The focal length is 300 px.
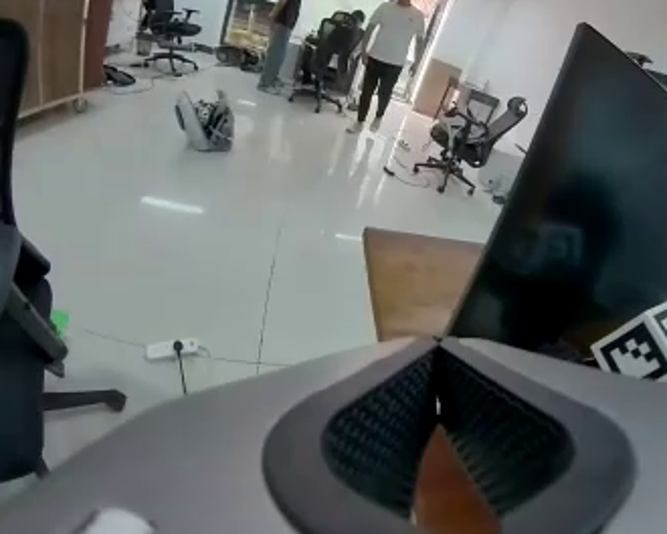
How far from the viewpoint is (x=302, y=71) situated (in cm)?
337.7

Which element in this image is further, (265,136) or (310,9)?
(310,9)

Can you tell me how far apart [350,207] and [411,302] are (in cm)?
152.5

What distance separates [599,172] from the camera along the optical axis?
0.174 meters

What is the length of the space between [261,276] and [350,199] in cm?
90.1

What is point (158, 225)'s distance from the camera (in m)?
1.488

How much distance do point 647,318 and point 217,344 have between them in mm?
1205

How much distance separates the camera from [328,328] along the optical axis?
4.255 ft

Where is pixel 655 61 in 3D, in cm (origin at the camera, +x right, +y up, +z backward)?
(252.8, 155.9, -117.0)

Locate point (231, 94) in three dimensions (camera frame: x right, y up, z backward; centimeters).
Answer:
(-118.3, 175.2, -299.1)

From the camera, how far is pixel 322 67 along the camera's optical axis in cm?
287.8

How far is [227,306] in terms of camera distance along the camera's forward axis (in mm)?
1274

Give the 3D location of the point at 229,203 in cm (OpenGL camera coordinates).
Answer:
(-59.0, 33.5, -173.3)

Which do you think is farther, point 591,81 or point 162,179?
point 162,179

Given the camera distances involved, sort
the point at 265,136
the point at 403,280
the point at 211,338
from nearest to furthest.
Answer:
the point at 403,280 < the point at 211,338 < the point at 265,136

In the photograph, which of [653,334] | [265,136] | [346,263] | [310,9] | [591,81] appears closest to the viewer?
[591,81]

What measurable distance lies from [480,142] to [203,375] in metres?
2.473

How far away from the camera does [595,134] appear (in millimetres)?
155

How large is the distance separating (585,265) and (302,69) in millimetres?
3928

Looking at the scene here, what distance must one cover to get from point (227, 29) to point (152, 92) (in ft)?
8.274

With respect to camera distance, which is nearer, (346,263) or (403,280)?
(403,280)

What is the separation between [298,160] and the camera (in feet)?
7.442

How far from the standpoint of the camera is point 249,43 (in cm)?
413.2
